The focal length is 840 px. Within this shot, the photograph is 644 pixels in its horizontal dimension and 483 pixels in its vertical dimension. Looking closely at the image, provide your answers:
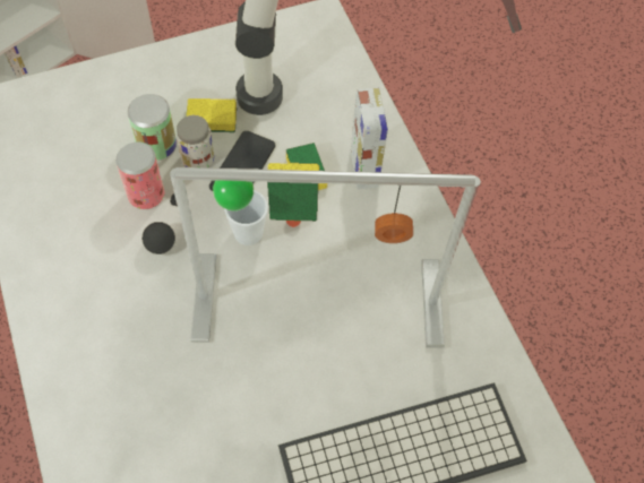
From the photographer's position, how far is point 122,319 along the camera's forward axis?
1.385 m

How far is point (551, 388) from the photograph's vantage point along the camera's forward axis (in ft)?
7.621

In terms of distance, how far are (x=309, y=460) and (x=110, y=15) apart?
181.6 centimetres

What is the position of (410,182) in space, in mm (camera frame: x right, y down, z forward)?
(113, -76, 1072)

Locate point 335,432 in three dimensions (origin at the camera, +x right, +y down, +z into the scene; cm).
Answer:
(2.1, 29.4, 129.1)

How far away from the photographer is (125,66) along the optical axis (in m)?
1.644

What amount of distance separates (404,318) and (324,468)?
0.945ft

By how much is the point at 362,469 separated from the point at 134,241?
0.554m

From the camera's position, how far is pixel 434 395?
1338mm

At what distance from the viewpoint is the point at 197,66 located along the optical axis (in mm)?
1649

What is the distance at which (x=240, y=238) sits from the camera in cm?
143.4

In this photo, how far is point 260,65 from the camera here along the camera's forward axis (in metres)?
1.493

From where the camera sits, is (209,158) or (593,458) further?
(593,458)

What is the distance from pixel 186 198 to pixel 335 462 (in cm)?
46.4

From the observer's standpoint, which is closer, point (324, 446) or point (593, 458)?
point (324, 446)

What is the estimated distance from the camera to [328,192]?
1.515 m

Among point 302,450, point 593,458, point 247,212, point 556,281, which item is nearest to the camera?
point 302,450

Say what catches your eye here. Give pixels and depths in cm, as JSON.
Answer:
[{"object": "sponge", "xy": [215, 112], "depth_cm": 155.9}, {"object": "can", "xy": [153, 123], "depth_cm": 144.4}, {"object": "keyboard", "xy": [402, 453], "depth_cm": 127.9}]
